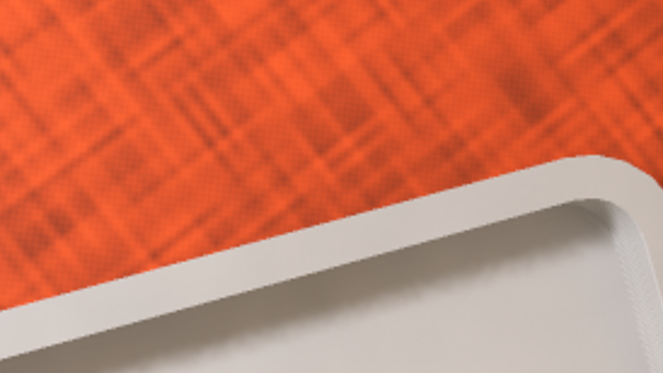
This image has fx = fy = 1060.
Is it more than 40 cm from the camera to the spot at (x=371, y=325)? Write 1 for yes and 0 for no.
0
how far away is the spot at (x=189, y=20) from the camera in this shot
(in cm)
21.0 cm
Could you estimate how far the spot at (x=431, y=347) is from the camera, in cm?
20.6 cm
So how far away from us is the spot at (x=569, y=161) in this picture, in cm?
19.1 cm
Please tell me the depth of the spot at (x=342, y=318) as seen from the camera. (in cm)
20.5 cm
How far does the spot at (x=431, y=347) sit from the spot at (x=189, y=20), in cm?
7.9 cm
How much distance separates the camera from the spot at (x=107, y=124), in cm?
20.8 cm
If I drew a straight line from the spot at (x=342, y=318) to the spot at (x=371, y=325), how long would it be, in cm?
0.6 cm
